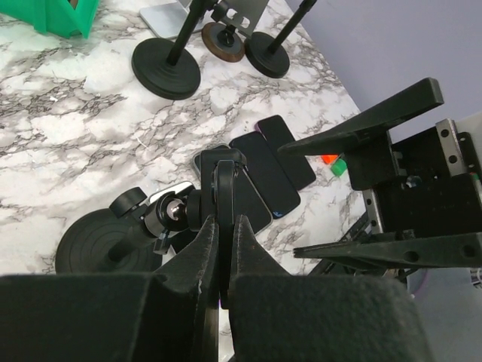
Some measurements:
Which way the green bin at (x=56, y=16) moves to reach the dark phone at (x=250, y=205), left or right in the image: right.
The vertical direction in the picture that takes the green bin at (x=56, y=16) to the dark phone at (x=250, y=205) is down.
